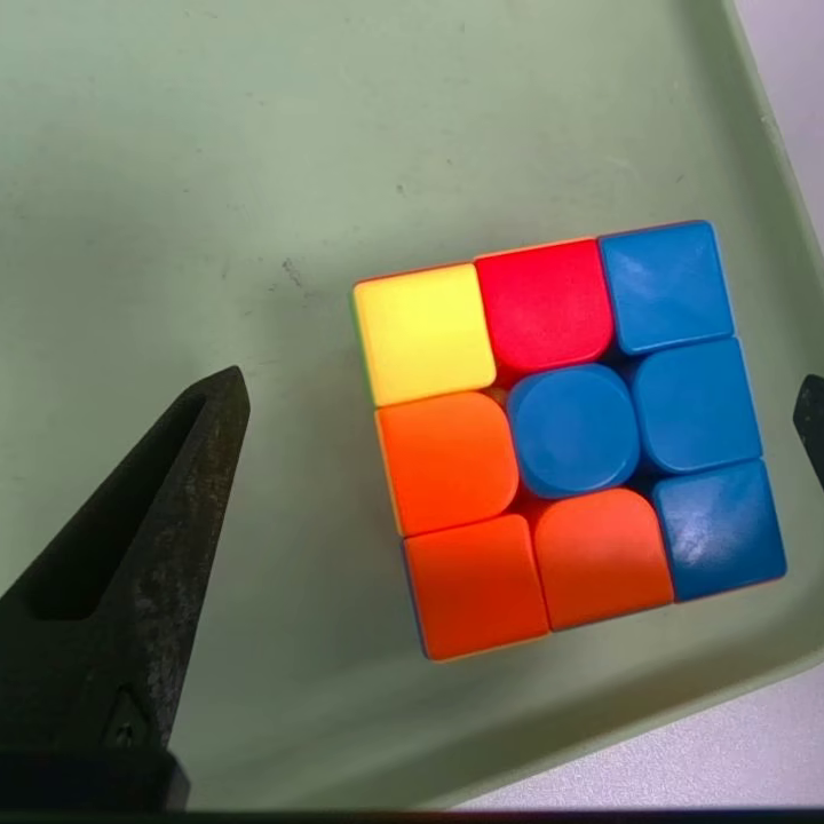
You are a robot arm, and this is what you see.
Query: Which object lies further away from the lens, the colour cube located at [573, 441] or the pale green tray located at [18, 228]? Reply in plain English.
Result: the pale green tray
Query: How far should the jaws open to grab the colour cube located at [573, 441]? Give it in inches. Reply in plain English.
Result: My estimate is 2.2in.
Query: Based on this photo, what's the distance between the pale green tray located at [18, 228] and the colour cube located at [573, 441]? Give it in inches. Reply in plain English.
Result: The distance is about 5.0in.
